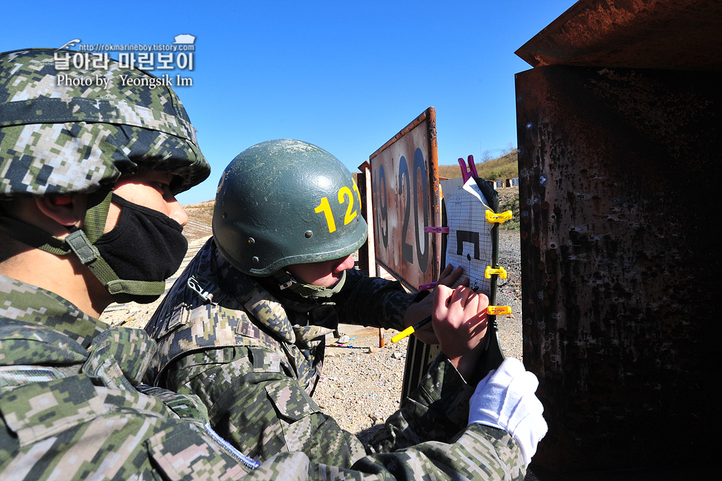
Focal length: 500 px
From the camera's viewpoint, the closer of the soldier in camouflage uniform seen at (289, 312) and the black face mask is the black face mask.
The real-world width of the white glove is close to 108 millimeters.
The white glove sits 682 millimeters from the camera.
